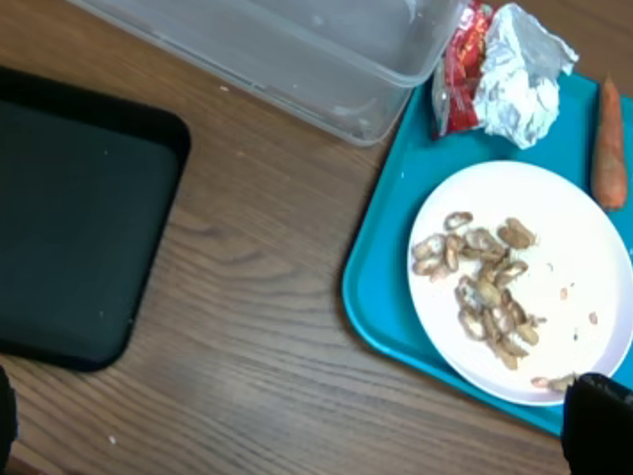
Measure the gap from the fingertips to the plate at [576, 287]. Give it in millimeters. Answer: 423 mm
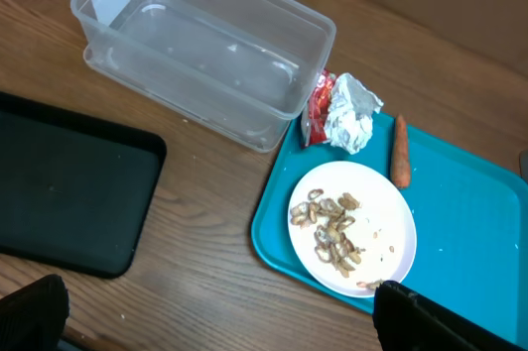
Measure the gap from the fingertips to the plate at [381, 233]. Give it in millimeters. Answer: 421 mm
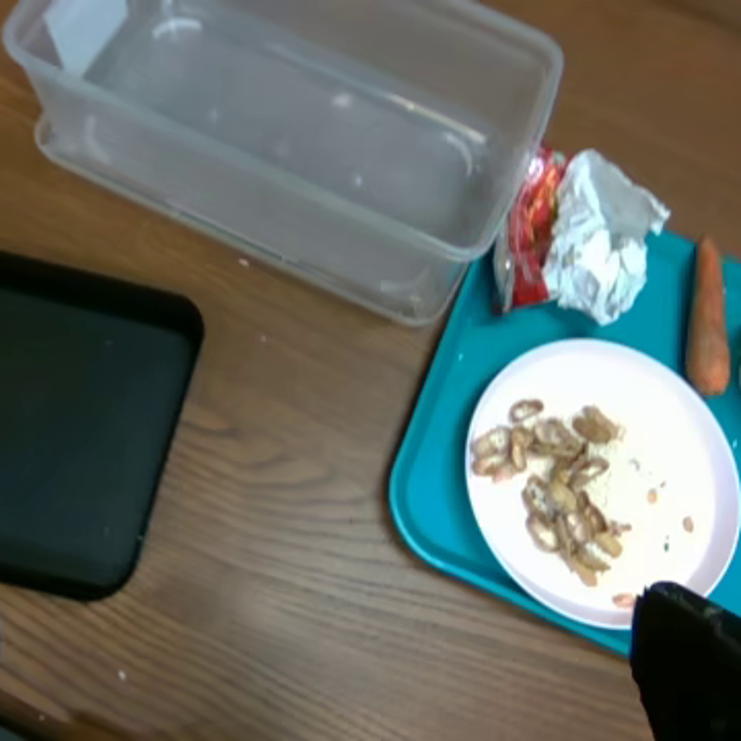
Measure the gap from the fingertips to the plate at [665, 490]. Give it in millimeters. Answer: 416 mm
